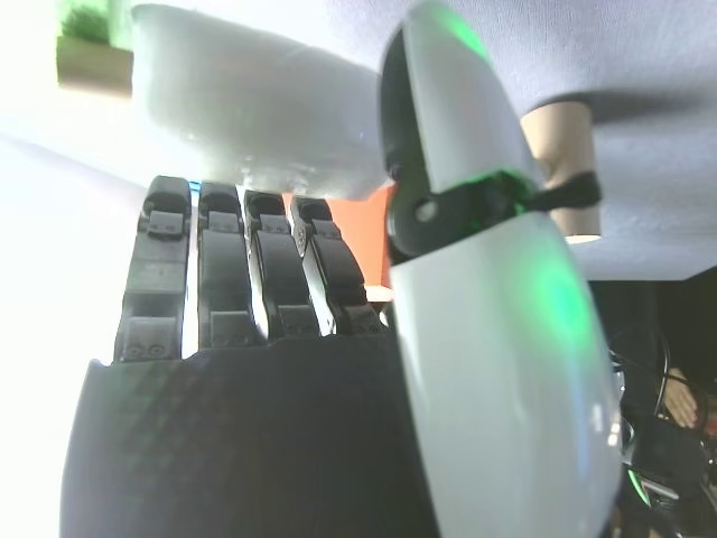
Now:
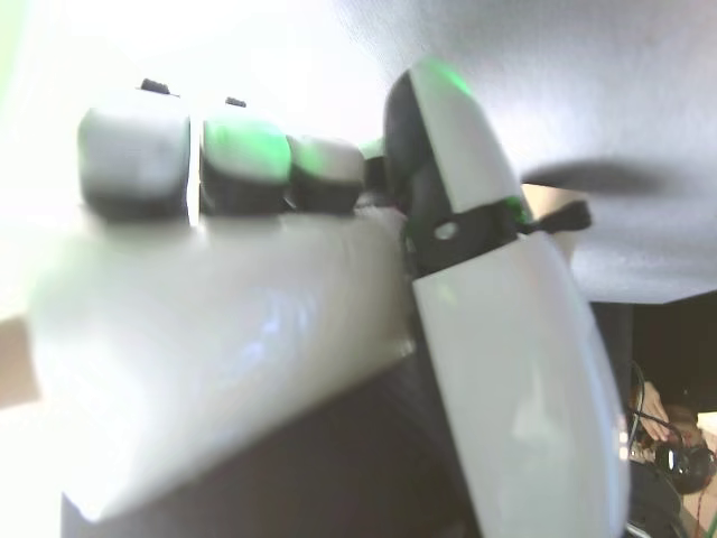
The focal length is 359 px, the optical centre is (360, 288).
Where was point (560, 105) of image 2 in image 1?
[552, 36]
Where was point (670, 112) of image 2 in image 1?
[650, 36]
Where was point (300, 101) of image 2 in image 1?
[331, 42]
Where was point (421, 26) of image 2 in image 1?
out of view
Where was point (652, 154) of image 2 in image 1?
[642, 84]
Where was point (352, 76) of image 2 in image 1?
[374, 15]
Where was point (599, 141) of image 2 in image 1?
[592, 73]
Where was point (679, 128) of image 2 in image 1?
[661, 53]
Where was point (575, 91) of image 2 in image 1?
[562, 19]
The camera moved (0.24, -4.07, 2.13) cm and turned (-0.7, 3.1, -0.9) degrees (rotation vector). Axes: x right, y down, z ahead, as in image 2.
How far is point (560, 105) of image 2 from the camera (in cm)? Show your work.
In image 1: (552, 36)
Lens distortion: too large to triangulate
Depth by eye ≈ 12.4 cm
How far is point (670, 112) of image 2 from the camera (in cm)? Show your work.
In image 1: (650, 36)
Lens distortion: too large to triangulate
Depth by eye ≈ 12.1 cm
